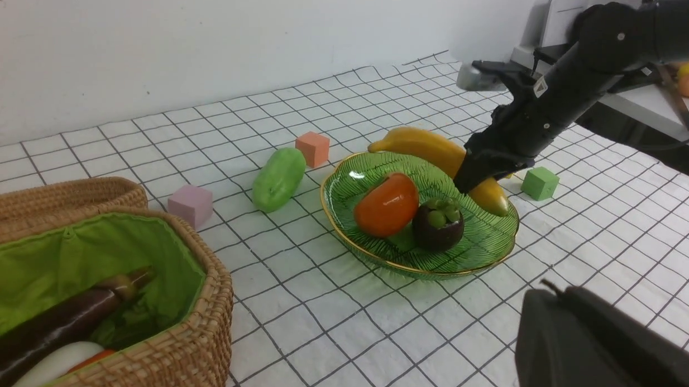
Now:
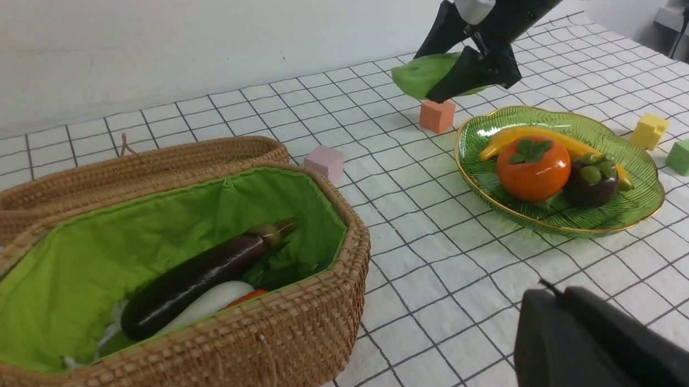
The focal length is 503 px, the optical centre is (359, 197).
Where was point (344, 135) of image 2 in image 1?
[215, 173]
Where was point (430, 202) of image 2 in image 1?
[306, 237]
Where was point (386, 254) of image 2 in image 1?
[258, 296]
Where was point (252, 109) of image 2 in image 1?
[111, 147]
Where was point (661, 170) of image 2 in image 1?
[517, 196]
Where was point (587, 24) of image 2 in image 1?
[452, 63]
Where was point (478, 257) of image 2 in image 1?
[353, 291]
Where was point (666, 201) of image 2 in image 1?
[523, 224]
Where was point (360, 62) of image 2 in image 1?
[233, 96]
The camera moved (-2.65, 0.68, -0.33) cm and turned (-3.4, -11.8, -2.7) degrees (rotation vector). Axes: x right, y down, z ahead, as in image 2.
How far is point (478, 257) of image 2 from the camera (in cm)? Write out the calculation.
Same point in image 1: (353, 291)
Lens distortion: small
Corrected for the turn = (353, 291) rotated by (3.4, 11.8, 2.7) degrees = (454, 264)
Disparity in x = 454 − 478 = -24 px
Pixels from centre = 454 − 359 = 95 px
Depth = (focal length × move right − pixels from centre × move ahead) ÷ disparity = (503 × (-2.65) − 95 × (-0.33)) ÷ (-24) = (-1332.95 − (-31.35)) ÷ (-24) = -1301.6 ÷ (-24) = 54.2 cm
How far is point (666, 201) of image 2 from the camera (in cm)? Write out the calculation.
Same point in image 1: (523, 224)
Lens distortion: small
Corrected for the turn = (523, 224) rotated by (3.4, 11.8, 2.7) degrees = (646, 206)
Disparity in x = 646 − 666 = -20 px
Pixels from centre = 646 − 359 = 287 px
Depth = (focal length × move right − pixels from centre × move ahead) ÷ disparity = (503 × (-2.65) − 287 × (-0.33)) ÷ (-20) = (-1332.95 − (-94.71)) ÷ (-20) = -1238.24 ÷ (-20) = 61.9 cm
